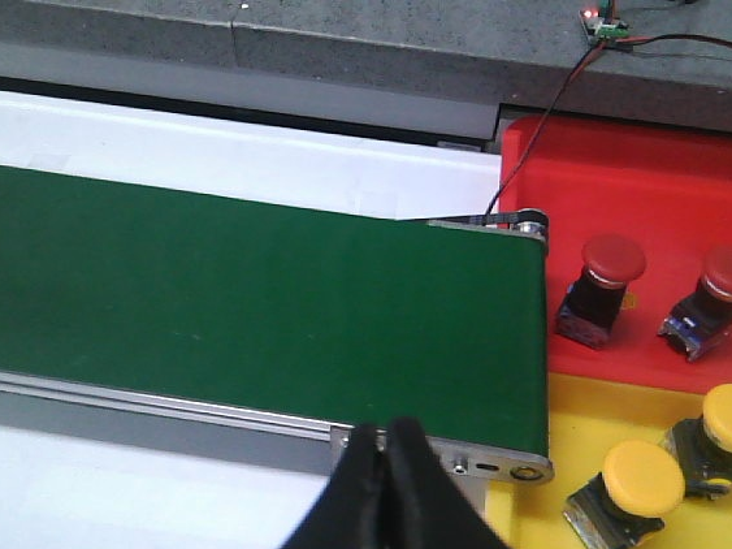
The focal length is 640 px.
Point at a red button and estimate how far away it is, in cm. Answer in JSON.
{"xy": [613, 256], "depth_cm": 38.7}
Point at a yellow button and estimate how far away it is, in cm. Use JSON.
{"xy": [641, 475], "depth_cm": 30.2}
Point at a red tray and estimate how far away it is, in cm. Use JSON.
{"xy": [683, 191], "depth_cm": 53.8}
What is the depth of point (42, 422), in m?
0.395
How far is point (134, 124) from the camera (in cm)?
58.1
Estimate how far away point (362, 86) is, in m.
0.536
